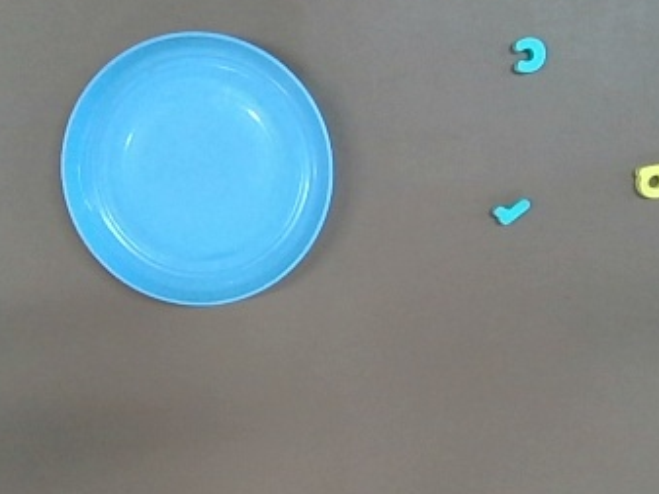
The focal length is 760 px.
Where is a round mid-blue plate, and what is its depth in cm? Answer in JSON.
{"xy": [196, 161], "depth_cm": 56.9}
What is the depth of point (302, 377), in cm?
60.9
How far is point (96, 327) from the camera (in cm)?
60.0
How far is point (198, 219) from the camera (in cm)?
57.8
